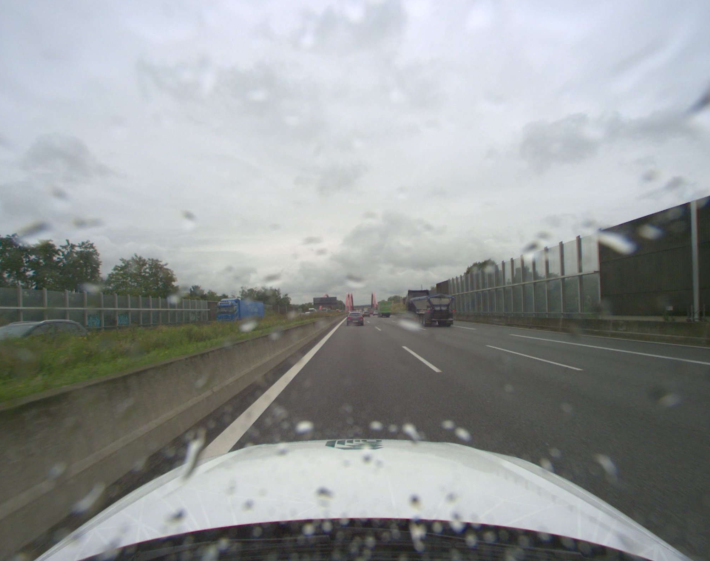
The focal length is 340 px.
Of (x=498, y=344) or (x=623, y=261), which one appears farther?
(x=623, y=261)

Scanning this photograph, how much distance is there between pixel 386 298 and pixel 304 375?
234 ft

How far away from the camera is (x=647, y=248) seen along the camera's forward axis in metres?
18.7

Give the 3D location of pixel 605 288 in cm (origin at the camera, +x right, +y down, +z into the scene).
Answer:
(1549, 58, 2173)

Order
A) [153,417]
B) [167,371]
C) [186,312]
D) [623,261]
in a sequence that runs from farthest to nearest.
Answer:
[186,312], [623,261], [167,371], [153,417]

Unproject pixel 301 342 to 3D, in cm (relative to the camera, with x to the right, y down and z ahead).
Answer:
(-232, 265, 1433)

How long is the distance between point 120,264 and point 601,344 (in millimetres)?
60680

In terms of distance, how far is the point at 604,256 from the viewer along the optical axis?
71.7 ft

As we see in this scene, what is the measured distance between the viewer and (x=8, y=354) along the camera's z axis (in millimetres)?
4535

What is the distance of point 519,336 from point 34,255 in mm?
69126

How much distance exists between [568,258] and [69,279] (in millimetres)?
59485

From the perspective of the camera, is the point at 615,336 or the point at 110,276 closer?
the point at 615,336

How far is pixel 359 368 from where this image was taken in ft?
29.2

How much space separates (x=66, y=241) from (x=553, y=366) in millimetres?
64504

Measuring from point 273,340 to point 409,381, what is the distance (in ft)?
15.0

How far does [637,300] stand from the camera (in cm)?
1933

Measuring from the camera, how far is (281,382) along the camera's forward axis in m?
7.24

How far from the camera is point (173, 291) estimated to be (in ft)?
185

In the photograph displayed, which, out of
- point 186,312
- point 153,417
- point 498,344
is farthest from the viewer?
point 186,312

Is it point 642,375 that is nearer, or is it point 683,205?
point 642,375

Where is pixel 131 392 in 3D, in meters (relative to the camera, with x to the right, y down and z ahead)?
(-2.35, 1.16, 3.47)

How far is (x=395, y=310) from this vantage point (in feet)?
257

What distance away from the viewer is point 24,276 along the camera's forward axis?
47.4 meters
